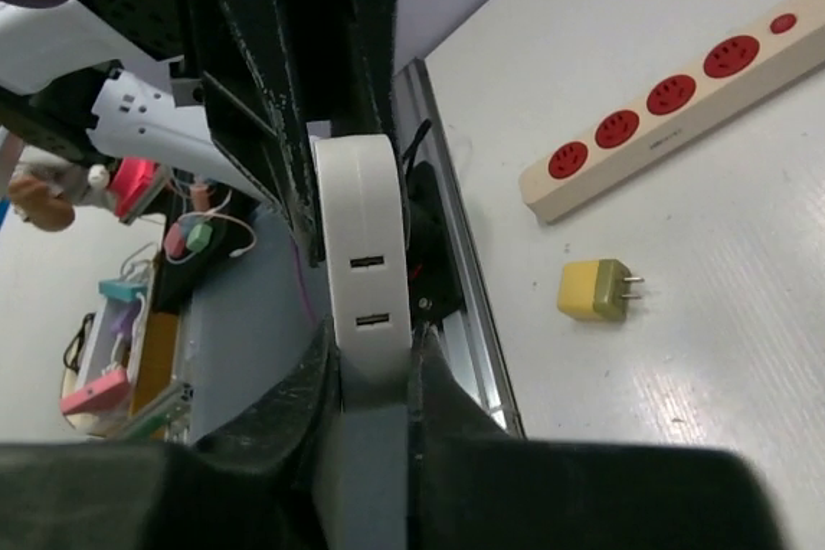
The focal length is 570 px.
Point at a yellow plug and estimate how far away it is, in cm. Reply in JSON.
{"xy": [595, 291], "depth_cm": 41.1}
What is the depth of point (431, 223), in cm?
58.0
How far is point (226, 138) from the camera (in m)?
0.192
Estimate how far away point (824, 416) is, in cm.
31.0
